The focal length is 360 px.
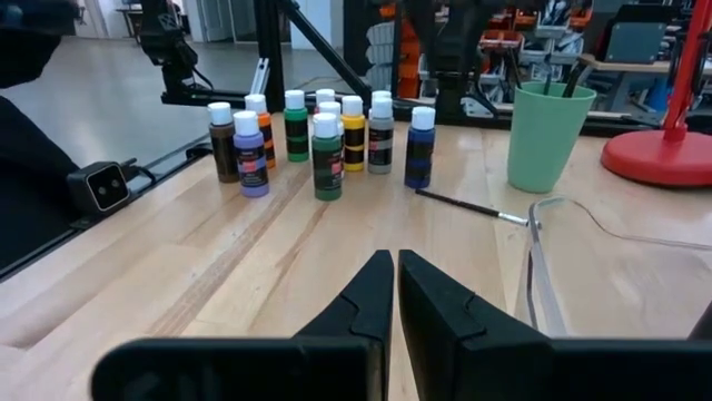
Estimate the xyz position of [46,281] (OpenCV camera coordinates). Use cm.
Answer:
(-27.5, 6.8, 31.7)

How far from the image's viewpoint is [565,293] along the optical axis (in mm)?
306

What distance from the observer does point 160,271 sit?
1.080 feet

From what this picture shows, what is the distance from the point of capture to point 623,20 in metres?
1.72

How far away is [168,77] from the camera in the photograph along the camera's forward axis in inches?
31.42

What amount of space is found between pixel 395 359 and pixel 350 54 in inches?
135.81

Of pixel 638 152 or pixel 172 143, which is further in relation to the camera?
pixel 172 143

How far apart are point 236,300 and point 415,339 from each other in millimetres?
247

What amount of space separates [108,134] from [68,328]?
10.616 feet

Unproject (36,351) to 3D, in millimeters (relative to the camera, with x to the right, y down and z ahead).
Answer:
(-227, 104, 254)

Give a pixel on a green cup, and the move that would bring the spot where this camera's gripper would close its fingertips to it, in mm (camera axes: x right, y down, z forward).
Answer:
(545, 138), offset (211, -95, 314)

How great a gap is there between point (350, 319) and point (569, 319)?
283 mm

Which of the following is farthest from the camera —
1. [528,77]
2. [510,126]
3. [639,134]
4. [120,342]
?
[528,77]

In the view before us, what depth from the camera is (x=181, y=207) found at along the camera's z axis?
1.397ft

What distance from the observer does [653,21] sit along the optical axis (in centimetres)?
169.2

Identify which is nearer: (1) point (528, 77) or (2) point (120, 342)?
(2) point (120, 342)

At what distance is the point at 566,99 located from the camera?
0.39m

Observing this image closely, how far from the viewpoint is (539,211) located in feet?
1.39
